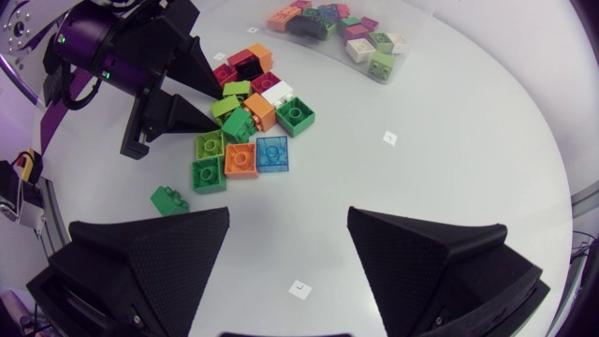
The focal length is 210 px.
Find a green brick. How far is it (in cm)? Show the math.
Location: (296, 116)
Edges: (281, 126), (307, 106)
Apparent span = √((307 - 281)² + (126 - 106)²) = 33 px
Physical span ≈ 3.7 cm
Distance = focal length · physical span / apparent span = 210 · 3.7 / 33 = 23.5 cm
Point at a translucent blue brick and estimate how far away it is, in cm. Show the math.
Location: (273, 158)
Edges: (271, 137), (273, 171)
Apparent span = √((273 - 271)² + (171 - 137)²) = 34 px
Physical span ≈ 3.6 cm
Distance = focal length · physical span / apparent span = 210 · 3.6 / 34 = 22.2 cm
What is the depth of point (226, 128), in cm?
21.1
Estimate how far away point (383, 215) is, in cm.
8.0
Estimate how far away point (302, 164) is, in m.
0.227
